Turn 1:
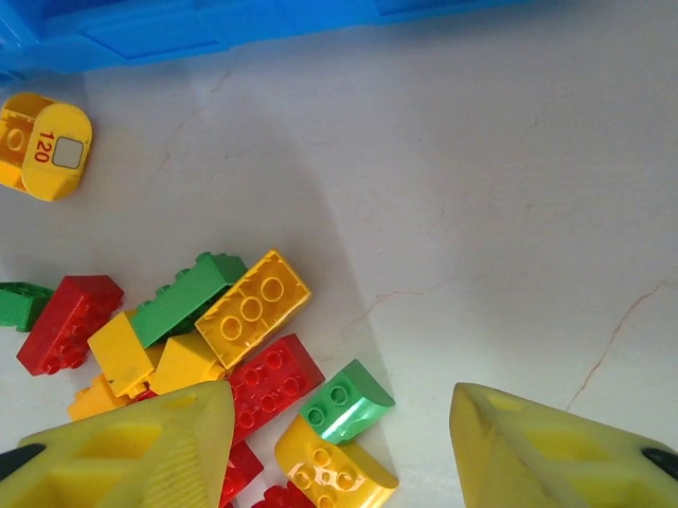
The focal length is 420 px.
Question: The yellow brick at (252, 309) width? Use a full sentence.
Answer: The yellow brick at (252, 309) measures 3.4 centimetres across.

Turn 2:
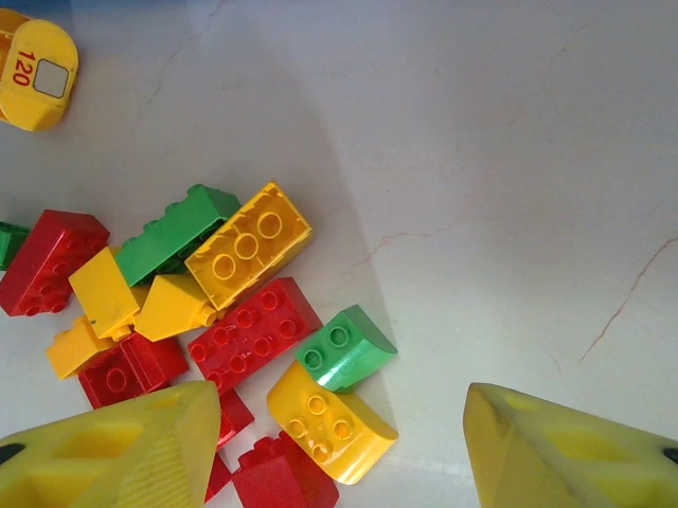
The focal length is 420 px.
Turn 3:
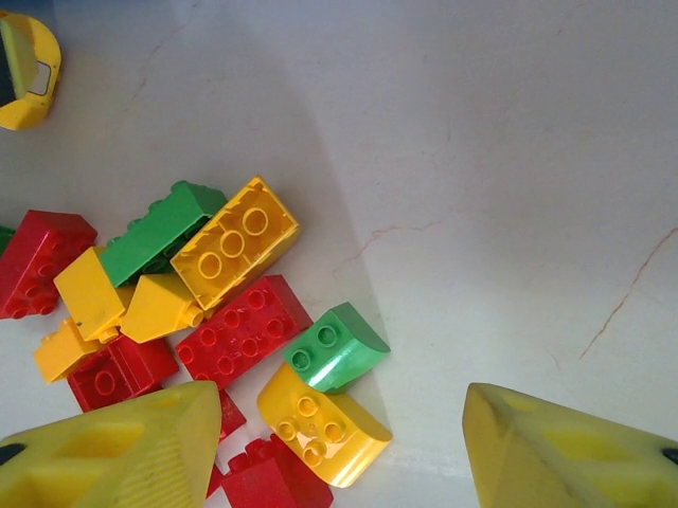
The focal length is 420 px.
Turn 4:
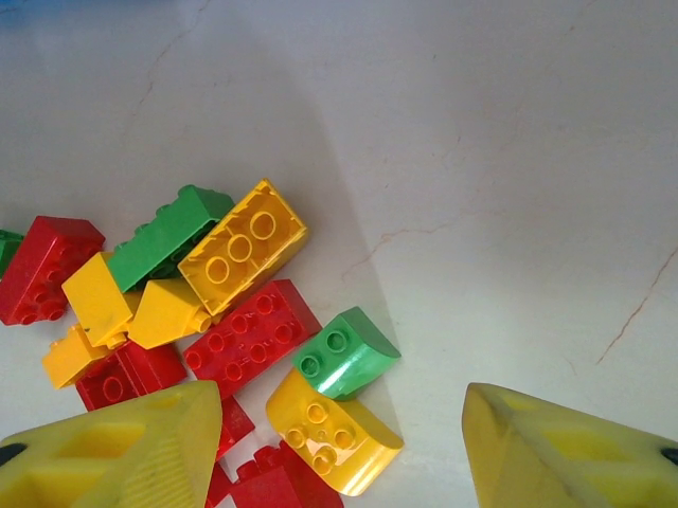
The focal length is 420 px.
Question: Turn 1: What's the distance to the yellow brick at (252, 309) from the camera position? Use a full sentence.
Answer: The yellow brick at (252, 309) has a depth from the camera of 22.2 centimetres.

